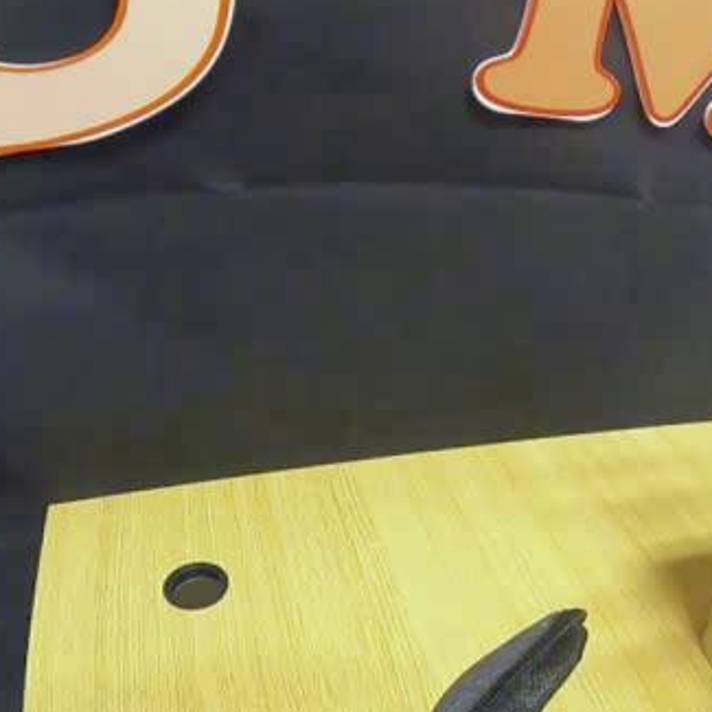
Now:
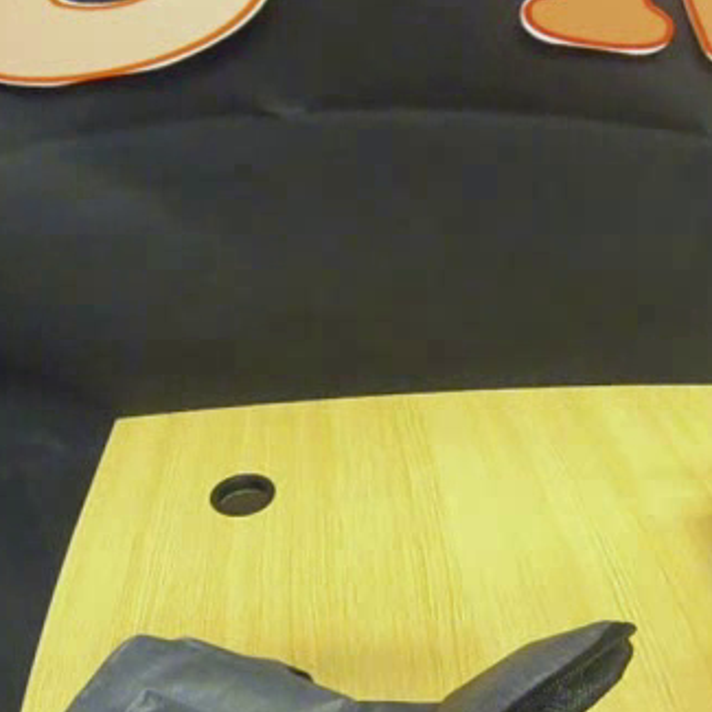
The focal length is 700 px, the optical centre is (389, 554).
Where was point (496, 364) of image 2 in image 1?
[426, 427]
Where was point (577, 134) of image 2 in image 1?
[513, 203]
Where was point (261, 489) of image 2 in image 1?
[213, 577]
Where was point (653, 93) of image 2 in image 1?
[594, 158]
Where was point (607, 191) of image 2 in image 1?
[539, 257]
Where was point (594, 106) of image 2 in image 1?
[536, 173]
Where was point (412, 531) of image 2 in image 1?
[371, 608]
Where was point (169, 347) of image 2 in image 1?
[104, 430]
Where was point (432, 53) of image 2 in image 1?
[376, 125]
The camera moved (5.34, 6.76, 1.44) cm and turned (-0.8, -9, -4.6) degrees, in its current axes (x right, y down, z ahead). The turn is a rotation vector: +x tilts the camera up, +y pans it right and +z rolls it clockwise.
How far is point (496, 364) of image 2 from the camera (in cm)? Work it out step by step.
Match in image 1: (426, 427)
Lens distortion: too large to triangulate
Depth by eye ≈ 67.9 cm
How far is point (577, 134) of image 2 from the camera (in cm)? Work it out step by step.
Match in image 1: (513, 203)
Lens distortion: too large to triangulate
Depth by eye ≈ 47.0 cm
